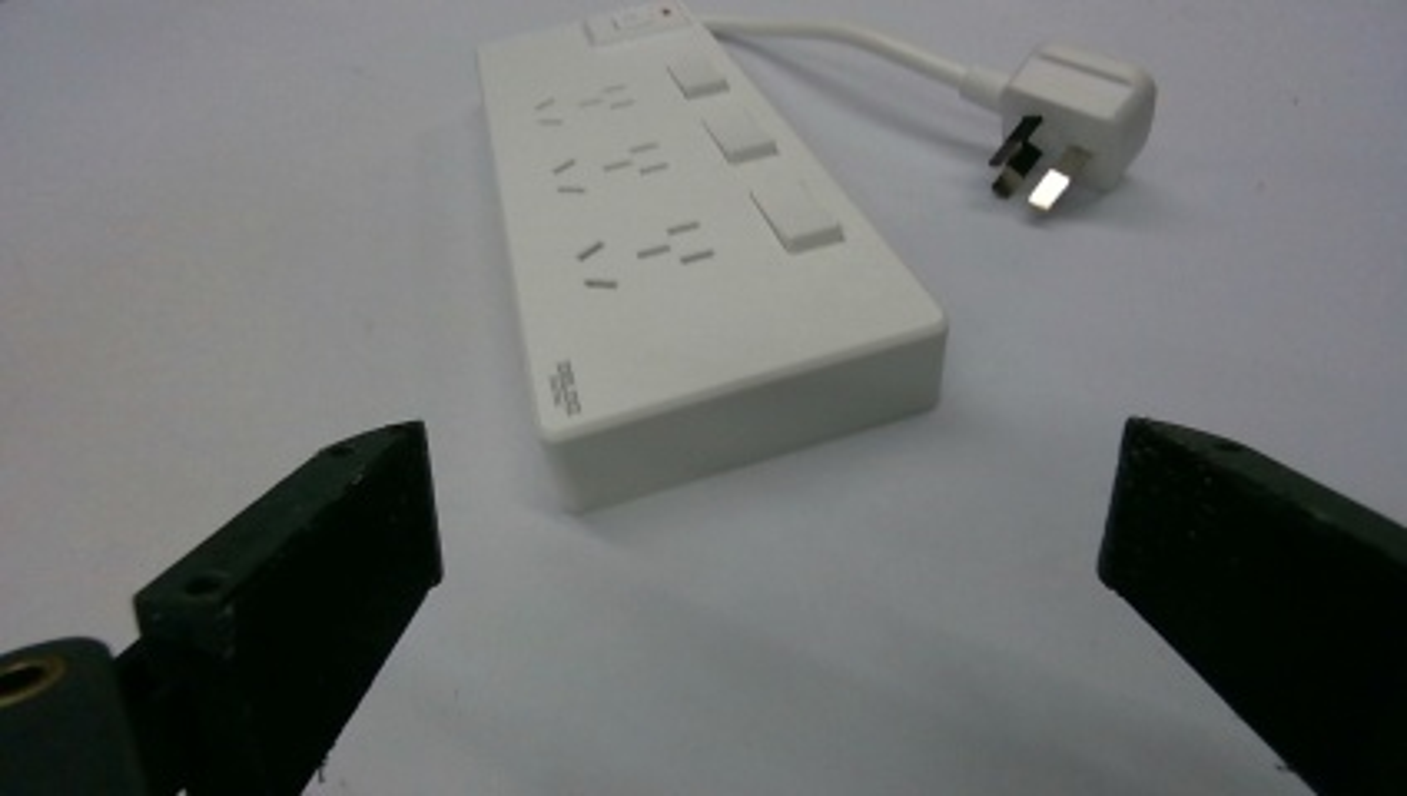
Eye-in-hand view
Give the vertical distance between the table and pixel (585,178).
1.0 in
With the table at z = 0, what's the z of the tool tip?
1.5 in
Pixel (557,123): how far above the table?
1.0 in
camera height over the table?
5.0 in
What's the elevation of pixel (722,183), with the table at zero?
1.0 in
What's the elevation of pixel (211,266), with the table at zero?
0.0 in
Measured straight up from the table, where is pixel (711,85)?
1.0 in
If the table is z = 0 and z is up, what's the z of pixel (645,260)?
1.0 in
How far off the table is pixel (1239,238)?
0.0 in
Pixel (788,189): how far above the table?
1.0 in
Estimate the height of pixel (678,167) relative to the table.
1.0 in
